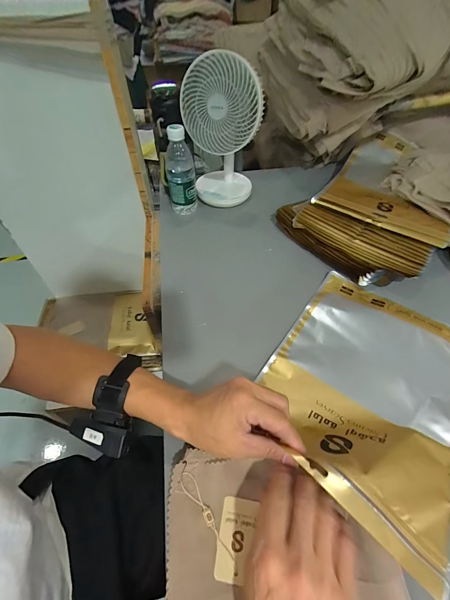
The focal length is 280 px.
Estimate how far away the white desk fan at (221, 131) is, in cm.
59.9
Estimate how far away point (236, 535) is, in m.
0.275
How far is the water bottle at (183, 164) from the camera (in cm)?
60.4
